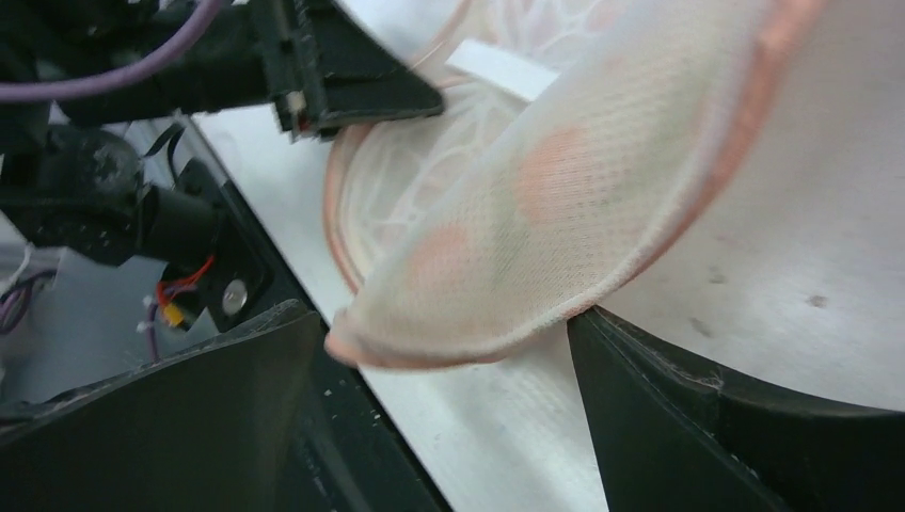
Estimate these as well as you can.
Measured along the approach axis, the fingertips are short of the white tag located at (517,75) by 7.2 inches.
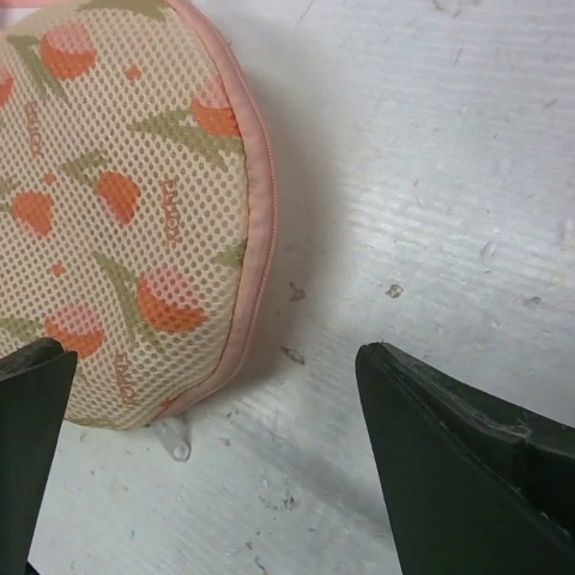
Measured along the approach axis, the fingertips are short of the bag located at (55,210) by 2.9 inches.
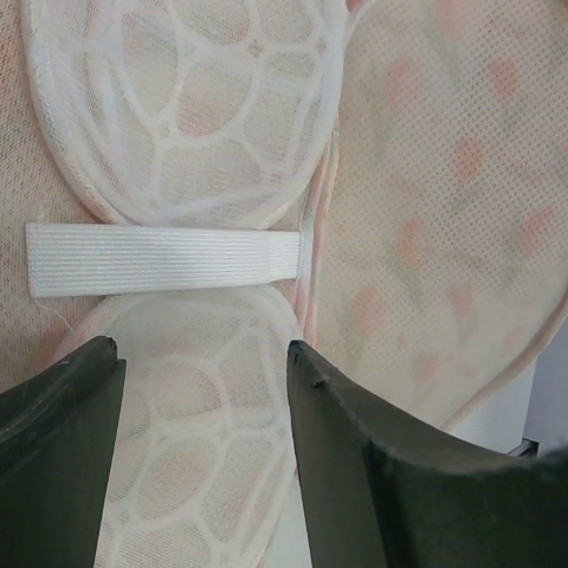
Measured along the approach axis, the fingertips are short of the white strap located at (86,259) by 1.3 inches.
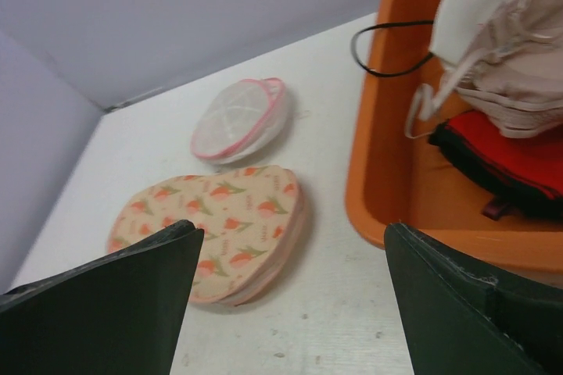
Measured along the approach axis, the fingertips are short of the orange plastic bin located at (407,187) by 5.7 inches.
